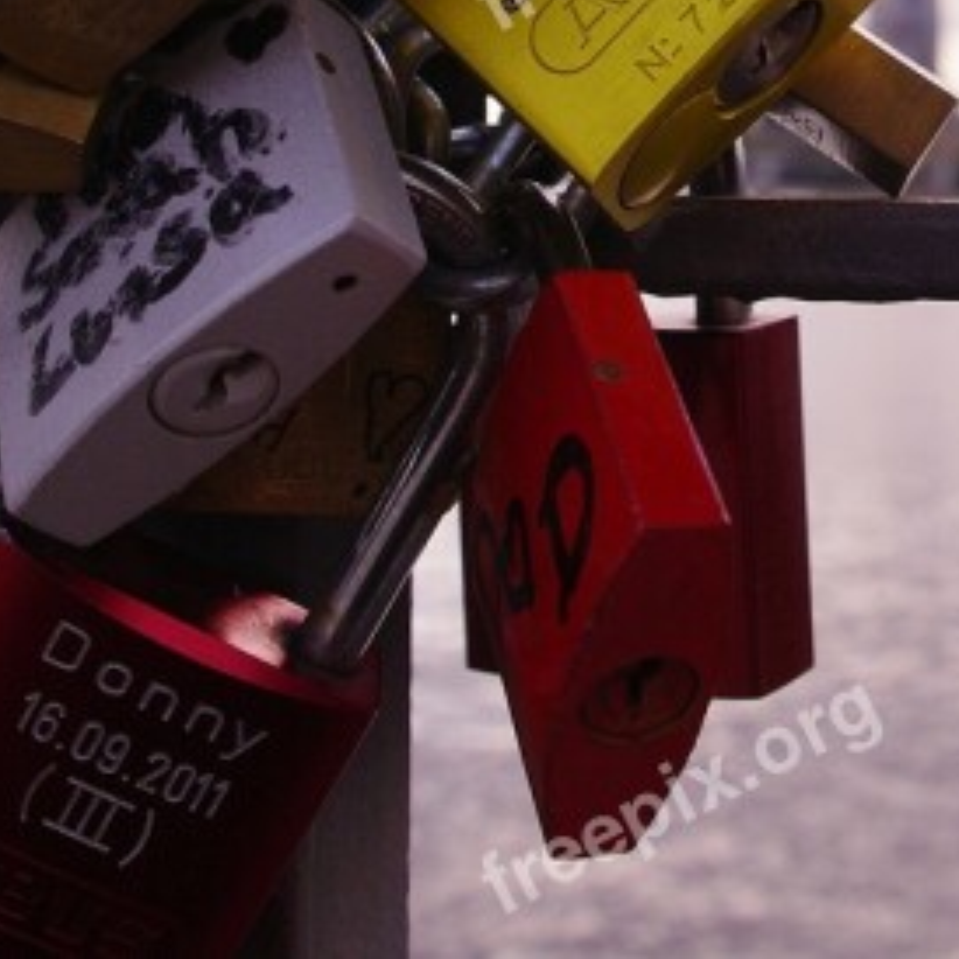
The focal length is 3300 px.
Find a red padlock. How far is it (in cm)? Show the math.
Pixel: (600, 565)
Endpoints: (586, 271), (614, 852)
Apparent span = sqrt((614 - 586)^2 + (852 - 271)^2) = 582 px
Actual span ≈ 4.1 cm
Distance from the camera = focal length * actual span / apparent span = 3300 * 4.1 / 582 = 23.2 cm
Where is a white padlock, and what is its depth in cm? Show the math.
Pixel: (194, 264)
Endpoints: (19, 516), (355, 26)
Apparent span = sqrt((355 - 19)^2 + (516 - 26)^2) = 594 px
Actual span ≈ 4.3 cm
Distance from the camera = focal length * actual span / apparent span = 3300 * 4.3 / 594 = 23.9 cm
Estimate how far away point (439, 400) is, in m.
0.26
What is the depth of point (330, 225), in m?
0.23
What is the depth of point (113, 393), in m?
0.23
